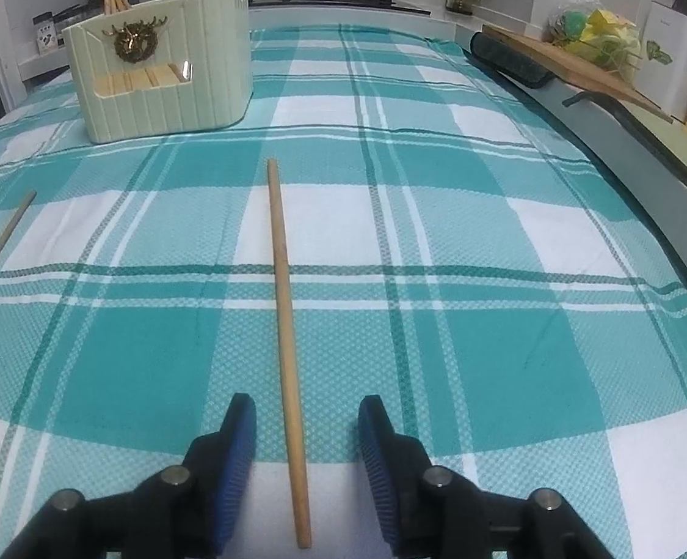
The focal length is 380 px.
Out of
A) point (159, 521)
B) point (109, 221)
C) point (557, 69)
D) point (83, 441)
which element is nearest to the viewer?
point (159, 521)

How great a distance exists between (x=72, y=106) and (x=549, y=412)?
591 millimetres

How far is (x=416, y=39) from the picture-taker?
25.41 inches

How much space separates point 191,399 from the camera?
131 mm

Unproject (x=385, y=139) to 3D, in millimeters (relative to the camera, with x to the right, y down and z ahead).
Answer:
(36, -114, 293)

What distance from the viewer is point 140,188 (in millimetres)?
229

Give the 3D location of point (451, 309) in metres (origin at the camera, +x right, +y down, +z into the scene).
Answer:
(0.052, 0.014, 0.173)

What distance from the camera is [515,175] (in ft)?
0.898

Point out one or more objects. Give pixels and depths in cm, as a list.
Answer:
- cream utensil holder (164, 71): 24.7 cm
- chopstick (287, 346): 15.1 cm

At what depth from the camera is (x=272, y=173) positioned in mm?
243

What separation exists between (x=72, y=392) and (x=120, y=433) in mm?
33

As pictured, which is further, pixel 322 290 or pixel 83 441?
pixel 322 290

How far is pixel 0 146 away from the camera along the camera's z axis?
1.008 feet

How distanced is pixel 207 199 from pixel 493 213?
0.601 feet

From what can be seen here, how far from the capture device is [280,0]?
2.228ft

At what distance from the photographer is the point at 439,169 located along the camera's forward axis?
0.264m

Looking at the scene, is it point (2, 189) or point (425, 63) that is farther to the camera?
point (425, 63)

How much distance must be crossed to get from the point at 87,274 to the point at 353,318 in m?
0.145
